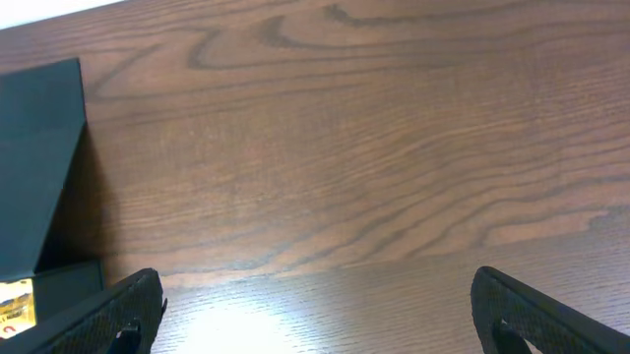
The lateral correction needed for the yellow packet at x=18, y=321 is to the left.
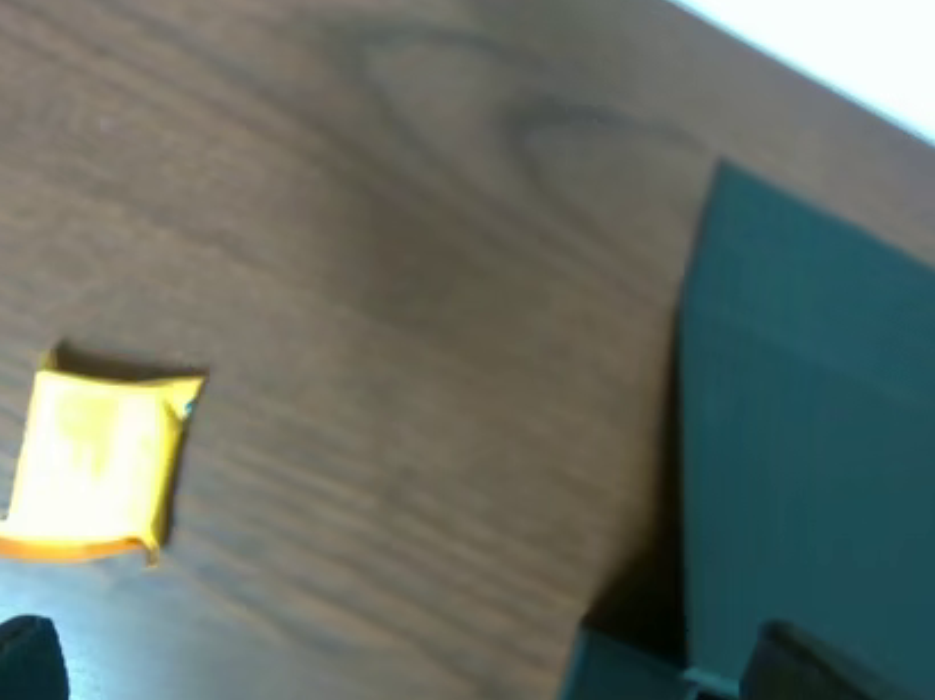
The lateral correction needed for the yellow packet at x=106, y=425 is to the left.
